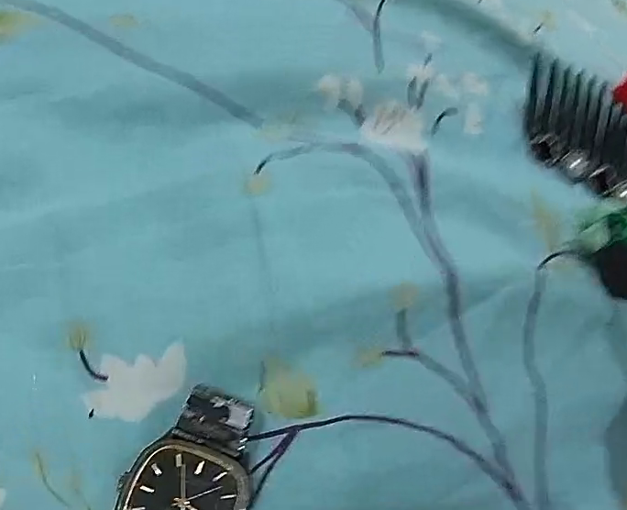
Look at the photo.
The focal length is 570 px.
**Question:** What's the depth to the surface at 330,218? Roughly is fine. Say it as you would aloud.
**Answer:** Sixteen centimetres

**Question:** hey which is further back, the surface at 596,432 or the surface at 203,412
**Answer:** The surface at 596,432

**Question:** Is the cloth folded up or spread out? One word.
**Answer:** Spread

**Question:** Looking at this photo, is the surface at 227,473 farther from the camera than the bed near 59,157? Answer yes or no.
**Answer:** No

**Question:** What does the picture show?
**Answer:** A wristwatch with a dark face lies on a light blue floral cloth, with a black comb-like object and something green and black at the right edge.

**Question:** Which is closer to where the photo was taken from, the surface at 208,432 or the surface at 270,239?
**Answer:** The surface at 208,432

